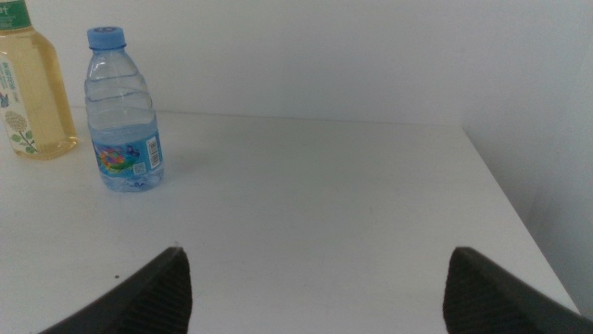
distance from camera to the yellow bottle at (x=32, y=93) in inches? approx. 18.2 inches
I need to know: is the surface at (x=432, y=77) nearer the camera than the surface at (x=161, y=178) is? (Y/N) N
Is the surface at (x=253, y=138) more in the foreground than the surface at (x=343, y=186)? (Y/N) N
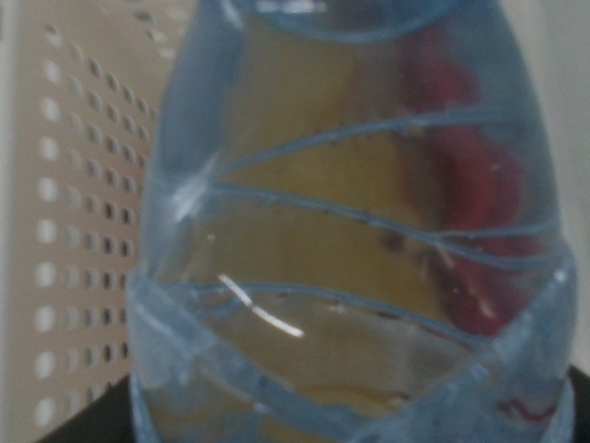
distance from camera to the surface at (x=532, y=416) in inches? approx. 3.5 inches
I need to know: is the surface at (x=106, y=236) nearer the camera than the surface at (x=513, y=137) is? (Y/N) Y
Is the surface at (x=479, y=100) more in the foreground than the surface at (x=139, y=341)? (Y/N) N
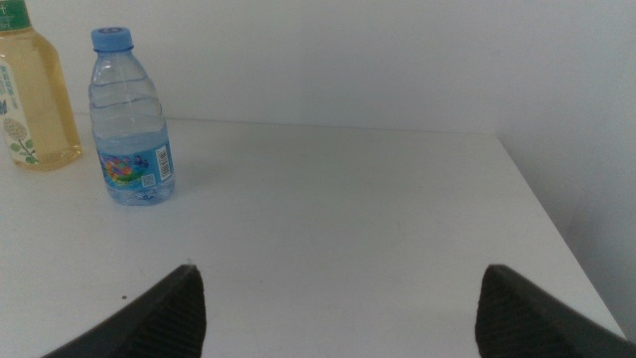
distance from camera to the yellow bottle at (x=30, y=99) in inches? approx. 18.0 inches
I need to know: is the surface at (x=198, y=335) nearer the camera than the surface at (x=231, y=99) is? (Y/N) Y
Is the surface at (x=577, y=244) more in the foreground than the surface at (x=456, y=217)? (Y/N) N
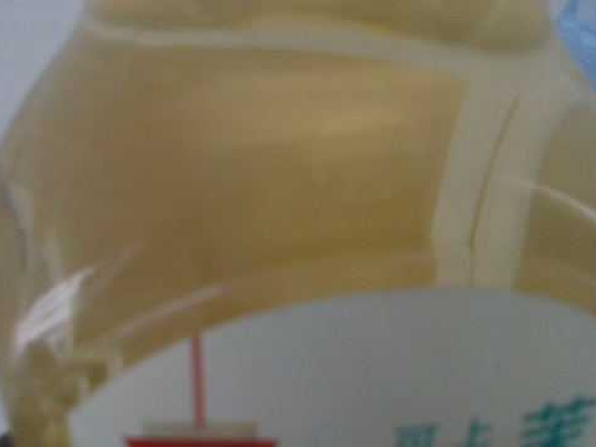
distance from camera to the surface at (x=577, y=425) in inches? approx. 3.1 inches
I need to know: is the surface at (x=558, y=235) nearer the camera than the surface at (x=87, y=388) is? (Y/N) N
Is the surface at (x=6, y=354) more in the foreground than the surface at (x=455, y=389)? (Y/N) N
